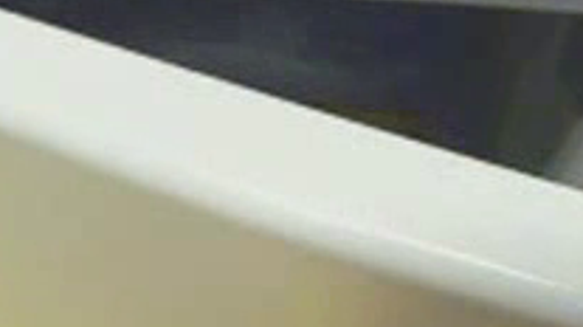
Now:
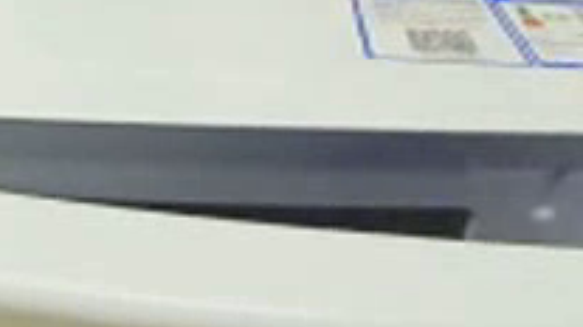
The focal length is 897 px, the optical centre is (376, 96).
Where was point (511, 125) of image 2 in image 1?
out of view
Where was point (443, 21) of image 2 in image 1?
out of view
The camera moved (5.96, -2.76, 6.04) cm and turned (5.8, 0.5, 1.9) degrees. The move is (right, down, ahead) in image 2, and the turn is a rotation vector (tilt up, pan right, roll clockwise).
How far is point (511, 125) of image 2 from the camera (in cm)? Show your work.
In image 1: out of view, so can't triangulate
Depth ≈ 18.3 cm
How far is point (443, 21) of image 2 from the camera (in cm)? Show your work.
In image 1: out of view, so can't triangulate
Depth ≈ 23.6 cm
